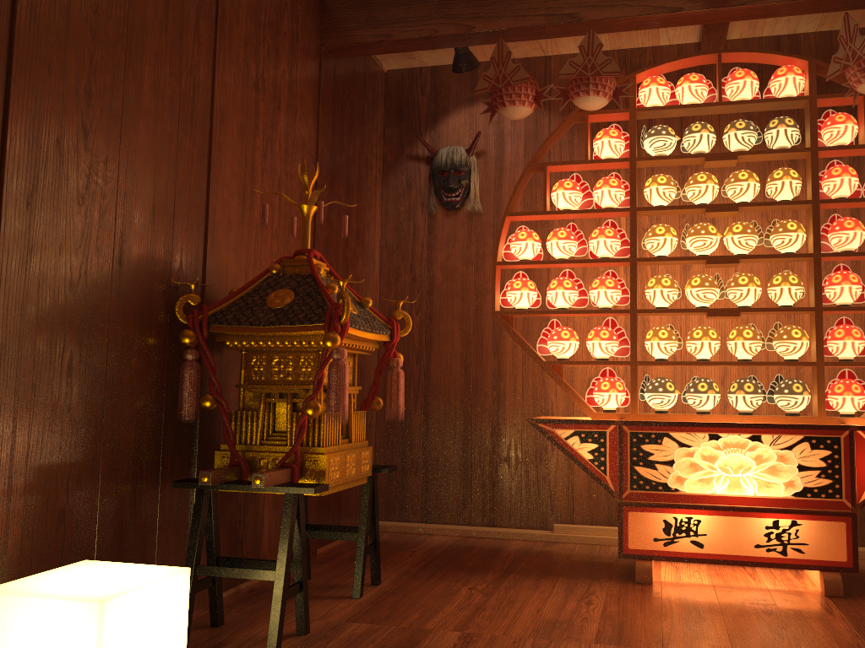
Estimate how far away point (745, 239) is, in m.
3.08
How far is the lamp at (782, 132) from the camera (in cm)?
314.1
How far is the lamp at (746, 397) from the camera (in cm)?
308.0
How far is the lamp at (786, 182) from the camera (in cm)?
311.9
